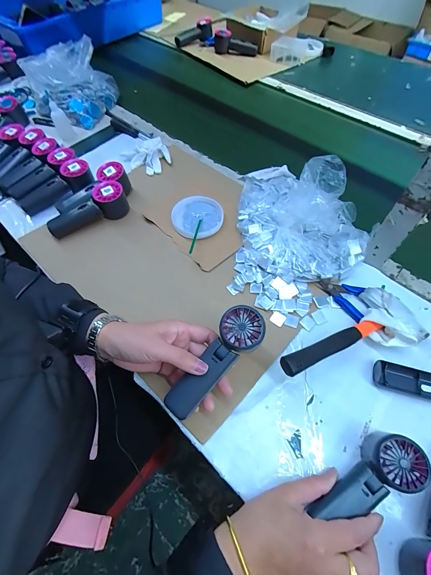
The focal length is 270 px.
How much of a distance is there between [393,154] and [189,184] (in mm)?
561

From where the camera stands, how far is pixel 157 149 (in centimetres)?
63.7

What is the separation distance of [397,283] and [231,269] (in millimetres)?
287

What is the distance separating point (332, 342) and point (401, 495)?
18.7 cm

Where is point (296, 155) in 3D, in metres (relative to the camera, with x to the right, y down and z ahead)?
(0.208, -0.338, 0.705)

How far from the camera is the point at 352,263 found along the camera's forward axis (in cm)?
47.1

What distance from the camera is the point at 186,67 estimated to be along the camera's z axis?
39.76 inches

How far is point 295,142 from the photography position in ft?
2.34

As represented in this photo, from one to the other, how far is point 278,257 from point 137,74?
37.46 inches

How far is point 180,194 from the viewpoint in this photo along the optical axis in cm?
60.4

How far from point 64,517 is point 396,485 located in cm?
38.1

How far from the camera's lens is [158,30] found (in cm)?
115.3

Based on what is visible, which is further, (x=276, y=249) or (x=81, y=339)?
(x=276, y=249)

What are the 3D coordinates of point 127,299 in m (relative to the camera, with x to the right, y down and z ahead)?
(-0.175, 0.025, 0.547)

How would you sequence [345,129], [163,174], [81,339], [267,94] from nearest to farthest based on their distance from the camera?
[81,339], [163,174], [345,129], [267,94]

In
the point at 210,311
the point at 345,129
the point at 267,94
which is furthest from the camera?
the point at 267,94

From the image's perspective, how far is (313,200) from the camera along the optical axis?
0.42m

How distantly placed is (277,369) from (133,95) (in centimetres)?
97.0

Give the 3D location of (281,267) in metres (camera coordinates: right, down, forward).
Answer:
(0.112, -0.034, 0.465)

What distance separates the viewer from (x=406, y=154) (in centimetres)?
72.2

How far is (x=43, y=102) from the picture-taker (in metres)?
0.80

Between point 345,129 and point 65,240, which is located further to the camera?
point 345,129

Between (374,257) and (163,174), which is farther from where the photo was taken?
(163,174)
